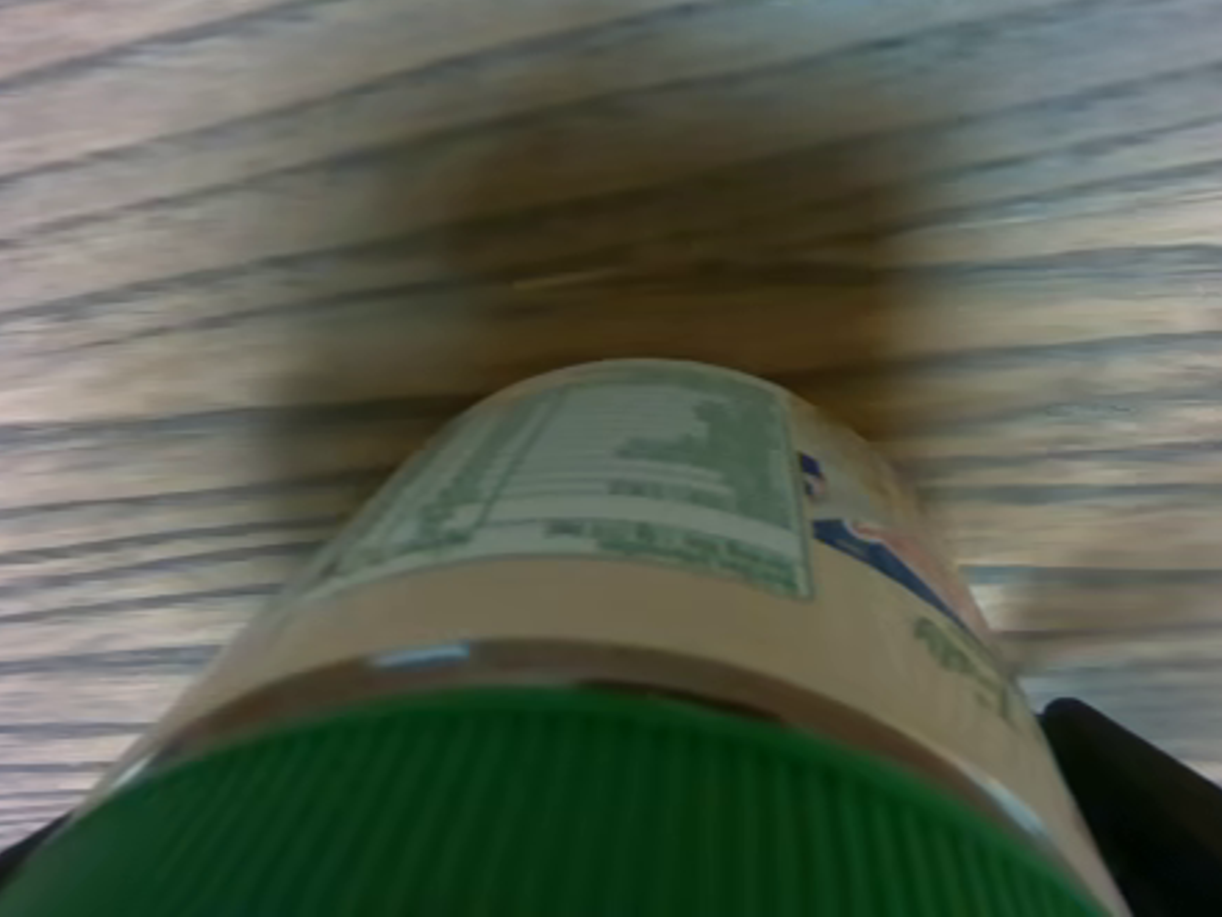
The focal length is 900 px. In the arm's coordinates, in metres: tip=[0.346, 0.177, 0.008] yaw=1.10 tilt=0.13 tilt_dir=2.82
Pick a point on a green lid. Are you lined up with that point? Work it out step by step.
Green lid: pixel (498, 801)
Where the gripper would land: (685, 666)
Offset right in the image ≈ -0.008 m
Offset up in the image ≈ 0.027 m (measured in the arm's xy plane; from this camera angle, the point appears below the landing spot)
Image right, in the arm's axes = (cos(yaw), sin(yaw)) = (cos(1.10), sin(1.10)) = (0.454, 0.891)
Image up, in the arm's axes = (-sin(yaw), cos(yaw)) = (-0.891, 0.454)
Move = offset right × image right + offset up × image up = -0.008 × (0.454, 0.891) + 0.027 × (-0.891, 0.454) = (-0.028, 0.005) m
New position = tip + move = (0.346, 0.177) + (-0.028, 0.005) = (0.318, 0.182) m
Distance to move = √((-0.028)² + 0.005²) = 0.028 m
Lined up (within 0.02 m)? 0.028 ≥ 0.02, so no
